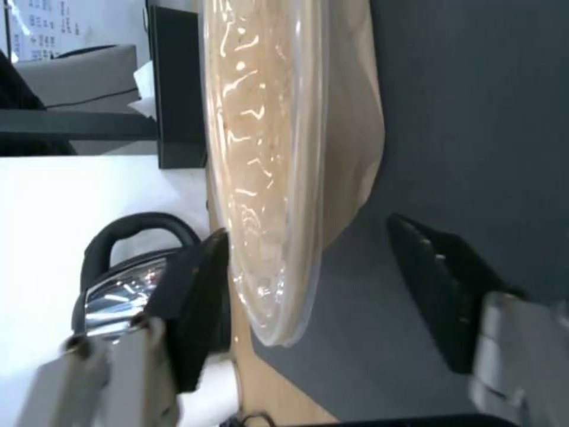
camera to point (542, 45) distance pls
9 centimetres, roughly.
Looking at this photo, is point (361, 282) farther from the camera than point (460, 47)? Write 1 for yes and 0 for no.
1
Given 23 centimetres, is point (8, 236) nearer the camera than that? Write 1 for yes and 0 for no.
0
So how far away from us is point (265, 162) in this picture?
It's 17 centimetres away.
depth check: point (338, 410) beyond point (355, 255)? Write 1 for yes and 0 for no.
1
How far apart are point (361, 282) and point (338, 410) in real space, point to point?
Roughly 8 centimetres.
Next, the distance between point (8, 236) and point (460, 47).
It's about 66 centimetres.
Measure the straight-line distance from point (542, 45) to point (265, 162).
Around 13 centimetres, point to point.
